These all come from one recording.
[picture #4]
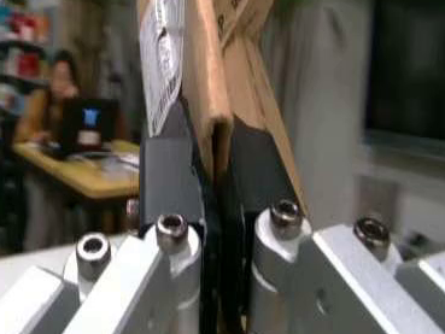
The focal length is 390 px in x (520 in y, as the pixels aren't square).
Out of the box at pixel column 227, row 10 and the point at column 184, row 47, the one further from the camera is the box at pixel column 227, row 10.
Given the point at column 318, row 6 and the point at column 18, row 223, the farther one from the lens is the point at column 318, row 6.
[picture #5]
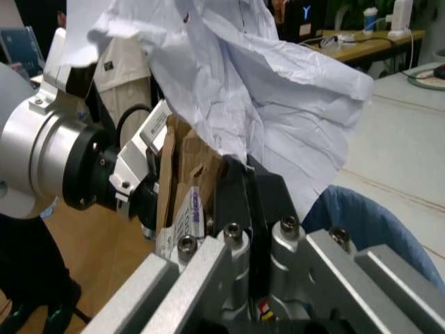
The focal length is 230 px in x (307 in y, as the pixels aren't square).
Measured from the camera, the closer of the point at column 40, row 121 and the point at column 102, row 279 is the point at column 40, row 121.
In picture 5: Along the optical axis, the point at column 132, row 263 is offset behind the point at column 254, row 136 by 1.35 metres.
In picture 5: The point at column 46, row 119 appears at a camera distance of 0.22 metres.
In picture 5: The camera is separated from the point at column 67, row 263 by 1.60 metres.
